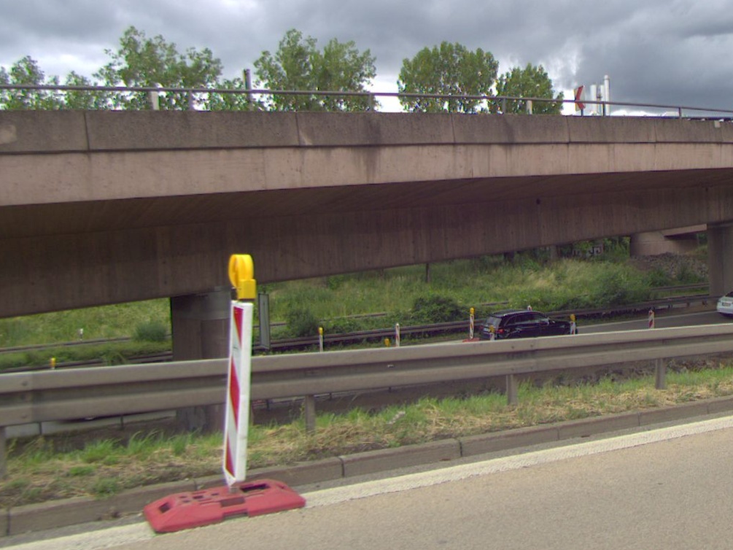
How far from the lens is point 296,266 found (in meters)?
16.3

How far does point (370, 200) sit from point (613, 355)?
31.6 feet

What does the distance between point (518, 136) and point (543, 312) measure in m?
24.5

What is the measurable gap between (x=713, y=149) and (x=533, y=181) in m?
5.22

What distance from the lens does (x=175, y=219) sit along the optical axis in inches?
594

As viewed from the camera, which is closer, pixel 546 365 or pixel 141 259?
pixel 546 365

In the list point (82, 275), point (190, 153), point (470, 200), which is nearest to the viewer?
point (190, 153)

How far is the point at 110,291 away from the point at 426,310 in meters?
22.0

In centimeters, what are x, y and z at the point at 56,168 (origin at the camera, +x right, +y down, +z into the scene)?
(-412, -139, 1047)

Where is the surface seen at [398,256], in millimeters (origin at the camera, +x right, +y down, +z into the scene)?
(821, -436, 17436)

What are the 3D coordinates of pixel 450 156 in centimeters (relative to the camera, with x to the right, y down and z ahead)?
(158, -212, 1323)

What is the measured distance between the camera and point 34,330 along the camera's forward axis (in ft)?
146

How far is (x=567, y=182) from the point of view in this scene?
727 inches

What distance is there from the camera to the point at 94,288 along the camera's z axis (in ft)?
47.7

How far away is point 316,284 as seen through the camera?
5155cm

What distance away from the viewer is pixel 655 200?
2332 centimetres

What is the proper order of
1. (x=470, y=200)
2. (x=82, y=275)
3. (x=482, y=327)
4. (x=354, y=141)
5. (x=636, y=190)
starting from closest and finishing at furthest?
(x=354, y=141) → (x=82, y=275) → (x=470, y=200) → (x=636, y=190) → (x=482, y=327)

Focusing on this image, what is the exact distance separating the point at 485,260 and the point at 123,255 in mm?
49293

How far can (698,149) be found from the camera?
56.9 feet

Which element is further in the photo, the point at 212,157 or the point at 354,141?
the point at 354,141

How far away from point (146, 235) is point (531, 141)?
25.6 ft

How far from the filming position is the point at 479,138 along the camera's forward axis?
13.5 meters

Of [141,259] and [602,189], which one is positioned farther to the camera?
[602,189]
